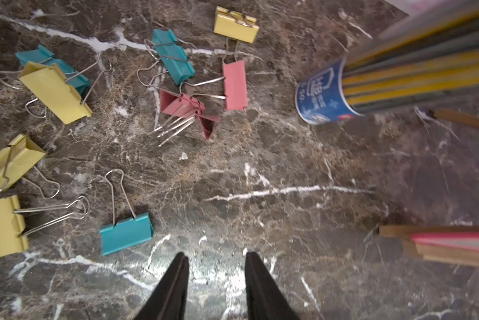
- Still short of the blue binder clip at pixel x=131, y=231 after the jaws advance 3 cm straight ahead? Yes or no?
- Yes
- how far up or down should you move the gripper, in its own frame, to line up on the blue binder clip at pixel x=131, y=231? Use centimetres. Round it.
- 6 cm down
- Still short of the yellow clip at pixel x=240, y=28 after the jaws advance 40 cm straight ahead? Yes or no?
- No
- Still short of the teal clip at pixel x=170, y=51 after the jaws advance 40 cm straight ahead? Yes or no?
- No
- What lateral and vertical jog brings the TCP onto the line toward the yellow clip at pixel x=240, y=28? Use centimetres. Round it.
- 3 cm to the right / 12 cm up
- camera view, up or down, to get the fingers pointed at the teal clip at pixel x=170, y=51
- Up
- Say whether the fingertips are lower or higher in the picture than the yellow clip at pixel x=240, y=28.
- Lower
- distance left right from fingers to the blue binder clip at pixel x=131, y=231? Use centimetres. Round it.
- 9 cm to the left
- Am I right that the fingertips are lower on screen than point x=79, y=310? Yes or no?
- No
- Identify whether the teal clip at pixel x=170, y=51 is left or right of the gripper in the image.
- Left
